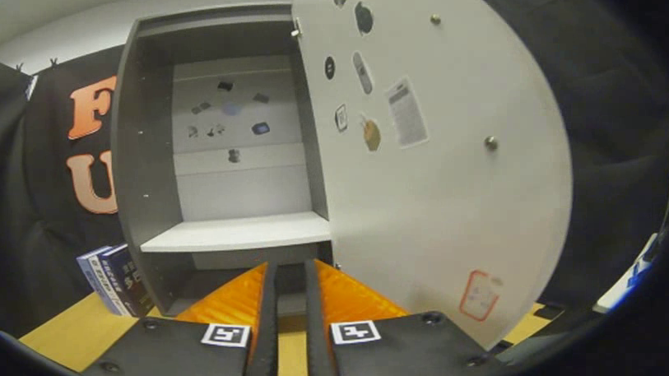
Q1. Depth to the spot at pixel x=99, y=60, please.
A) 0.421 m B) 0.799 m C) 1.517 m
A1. B

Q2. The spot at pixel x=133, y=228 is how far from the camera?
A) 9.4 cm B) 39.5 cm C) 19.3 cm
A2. B

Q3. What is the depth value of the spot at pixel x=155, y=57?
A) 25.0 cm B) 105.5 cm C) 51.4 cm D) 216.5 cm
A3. C

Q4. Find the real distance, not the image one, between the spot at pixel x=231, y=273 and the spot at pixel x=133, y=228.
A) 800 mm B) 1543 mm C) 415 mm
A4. C

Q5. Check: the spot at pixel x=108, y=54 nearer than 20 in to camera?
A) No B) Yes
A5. A

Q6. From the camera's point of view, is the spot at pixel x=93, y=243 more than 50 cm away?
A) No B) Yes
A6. B

